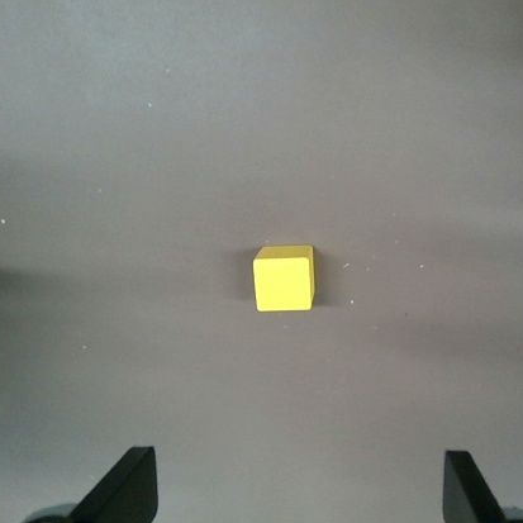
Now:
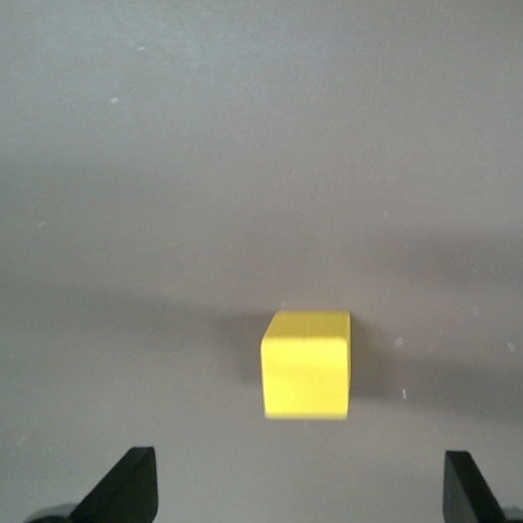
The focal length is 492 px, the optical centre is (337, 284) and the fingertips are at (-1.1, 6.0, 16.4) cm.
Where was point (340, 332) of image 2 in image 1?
[305, 255]
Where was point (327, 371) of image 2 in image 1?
[296, 278]
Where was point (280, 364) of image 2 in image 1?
[266, 273]
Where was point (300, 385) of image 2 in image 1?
[279, 287]
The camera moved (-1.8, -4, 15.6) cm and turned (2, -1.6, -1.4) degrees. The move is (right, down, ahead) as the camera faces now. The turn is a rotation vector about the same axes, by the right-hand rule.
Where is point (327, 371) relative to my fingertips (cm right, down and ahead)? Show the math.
Match in image 1: (296, 278)
Lens distortion: small
With the camera's turn undone = (296, 278) rotated by (-2, 1.6, 1.4) degrees = (310, 294)
Parallax in y = 294 - 371 = -77 px
Pixels from centre = 294 - 284 = 10 px
Depth = (focal length * move down - pixels from centre * move ahead) / parallax = (492 * (-4) - 10 * 15.6) / (-77) = (-1968 - 156) / (-77) = -2124 / (-77) = 27.6 cm
Right of the camera = (x - centre x) * depth / focal length = (327 - 337) * 27.6 / 492 = -0.6 cm
Down from the camera = (y - centre y) * depth / focal length = (371 - 284) * 27.6 / 492 = 4.9 cm
Offset = (right, down, depth) - fingertips = (-0.6, 4.9, 27.6) - (-1.1, 6.0, 16.4) = (0.5, -1.1, 11.2) cm
Between the fingers? no
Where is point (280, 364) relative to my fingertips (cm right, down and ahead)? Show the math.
Match in image 1: (266, 273)
Lens distortion: small
With the camera's turn undone = (266, 273) rotated by (-2, 1.6, 1.4) degrees = (280, 289)
Parallax in y = 289 - 364 = -75 px
Pixels from centre = 289 - 284 = 5 px
Depth = (focal length * move down - pixels from centre * move ahead) / parallax = (492 * (-4) - 5 * 15.6) / (-75) = (-1968 - 78) / (-75) = -2046 / (-75) = 27.3 cm
Right of the camera = (x - centre x) * depth / focal length = (280 - 337) * 27.3 / 492 = -3.2 cm
Down from the camera = (y - centre y) * depth / focal length = (364 - 284) * 27.3 / 492 = 4.4 cm
Offset = (right, down, depth) - fingertips = (-3.2, 4.4, 27.3) - (-1.1, 6.0, 16.4) = (-2.1, -1.6, 10.9) cm
Between the fingers? no
